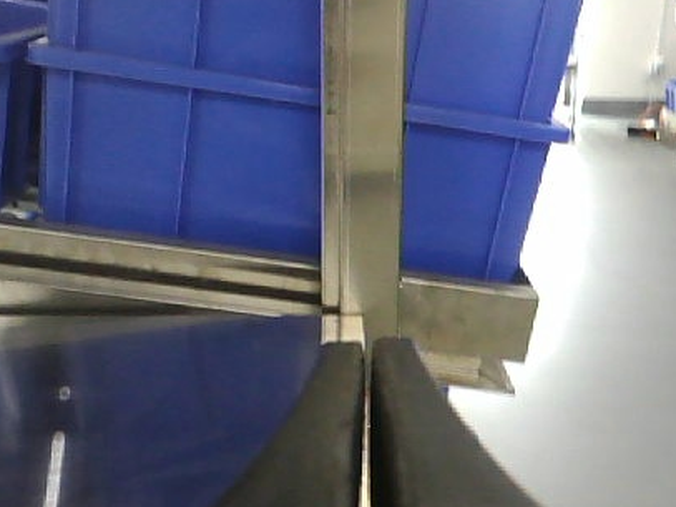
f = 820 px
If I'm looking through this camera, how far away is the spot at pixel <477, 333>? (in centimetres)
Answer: 74.2
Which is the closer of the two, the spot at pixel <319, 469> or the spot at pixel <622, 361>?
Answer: spot at pixel <319, 469>
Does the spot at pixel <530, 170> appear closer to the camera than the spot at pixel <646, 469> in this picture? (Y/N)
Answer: Y
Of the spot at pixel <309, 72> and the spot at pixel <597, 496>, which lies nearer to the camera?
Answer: spot at pixel <309, 72>
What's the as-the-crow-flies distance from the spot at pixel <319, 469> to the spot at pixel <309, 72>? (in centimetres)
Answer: 63.3
